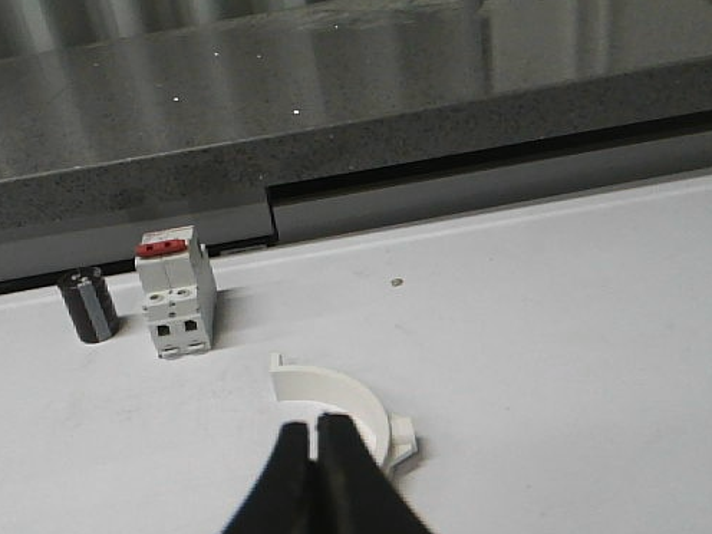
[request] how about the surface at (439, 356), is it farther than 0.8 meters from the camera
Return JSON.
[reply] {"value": false}
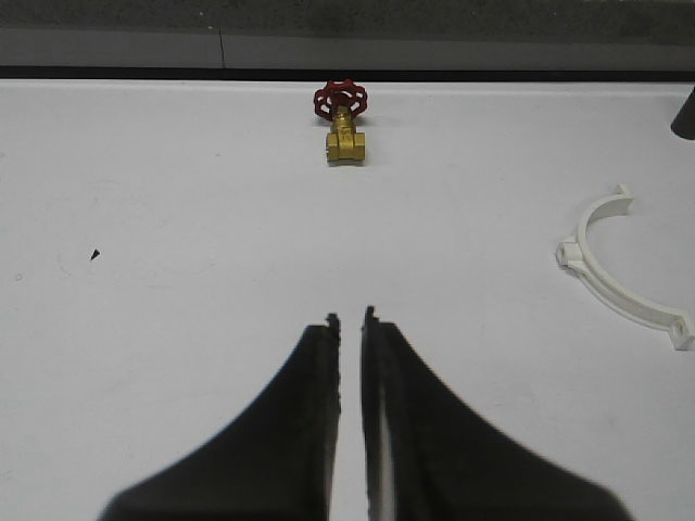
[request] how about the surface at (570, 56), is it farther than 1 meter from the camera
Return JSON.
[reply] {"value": false}
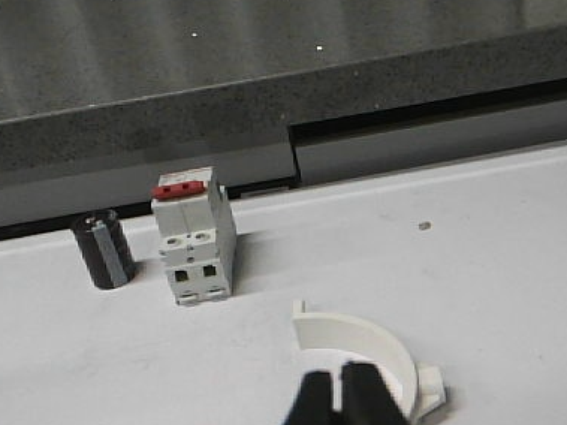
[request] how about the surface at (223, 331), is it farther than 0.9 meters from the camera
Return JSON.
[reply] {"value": false}
